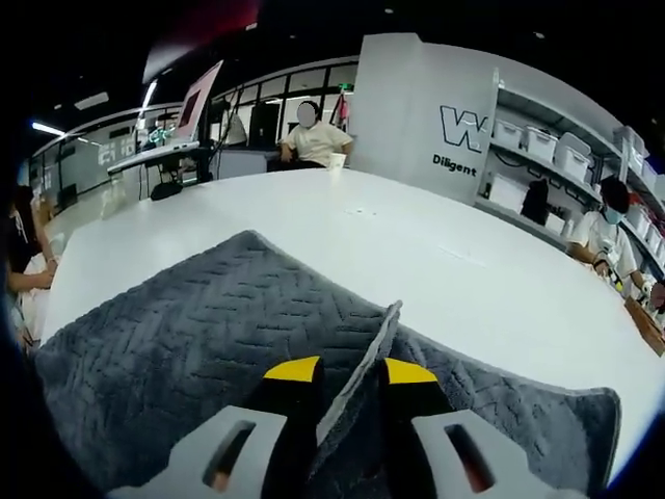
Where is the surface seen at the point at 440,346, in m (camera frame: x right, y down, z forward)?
(0.078, 0.072, 0.158)

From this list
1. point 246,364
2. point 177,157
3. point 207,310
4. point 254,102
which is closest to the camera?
point 246,364

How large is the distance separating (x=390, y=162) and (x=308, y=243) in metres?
2.43

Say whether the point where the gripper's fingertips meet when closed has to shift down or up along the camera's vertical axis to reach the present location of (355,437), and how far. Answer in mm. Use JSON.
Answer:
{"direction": "down", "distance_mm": 39}

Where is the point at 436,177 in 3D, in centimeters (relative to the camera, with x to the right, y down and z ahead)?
(105.1, -94.3, 224.1)

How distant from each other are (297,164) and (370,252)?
1841mm

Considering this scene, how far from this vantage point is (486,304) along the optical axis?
0.22 m

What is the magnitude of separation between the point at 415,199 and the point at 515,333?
1.783 feet

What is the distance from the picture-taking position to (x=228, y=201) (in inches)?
15.83

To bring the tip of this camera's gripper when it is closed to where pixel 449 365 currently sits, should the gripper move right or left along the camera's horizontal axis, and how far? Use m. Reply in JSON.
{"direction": "right", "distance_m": 0.068}

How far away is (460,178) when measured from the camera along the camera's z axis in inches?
82.81

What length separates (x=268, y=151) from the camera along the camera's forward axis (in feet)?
6.09

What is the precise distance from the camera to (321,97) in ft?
9.89

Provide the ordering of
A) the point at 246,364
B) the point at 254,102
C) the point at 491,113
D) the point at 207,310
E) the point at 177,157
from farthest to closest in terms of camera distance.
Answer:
the point at 254,102
the point at 491,113
the point at 177,157
the point at 207,310
the point at 246,364

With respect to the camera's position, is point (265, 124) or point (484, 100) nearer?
point (484, 100)

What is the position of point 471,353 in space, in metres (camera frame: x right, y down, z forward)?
(0.109, 0.082, 0.155)

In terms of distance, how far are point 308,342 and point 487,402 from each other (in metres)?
0.14

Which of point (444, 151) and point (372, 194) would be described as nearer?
point (372, 194)

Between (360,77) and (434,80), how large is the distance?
90.6cm

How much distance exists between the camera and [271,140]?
2325 mm

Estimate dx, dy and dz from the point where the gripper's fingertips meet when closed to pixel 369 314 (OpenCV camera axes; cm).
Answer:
(0.8, -1.1, 4.5)

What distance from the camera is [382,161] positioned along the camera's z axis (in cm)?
238.7

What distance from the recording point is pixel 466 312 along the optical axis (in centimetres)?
20.5

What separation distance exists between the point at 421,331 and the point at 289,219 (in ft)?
0.87

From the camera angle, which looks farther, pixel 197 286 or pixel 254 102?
pixel 254 102

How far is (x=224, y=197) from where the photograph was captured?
1.400ft

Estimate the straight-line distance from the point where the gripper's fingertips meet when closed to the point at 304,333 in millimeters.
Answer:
44
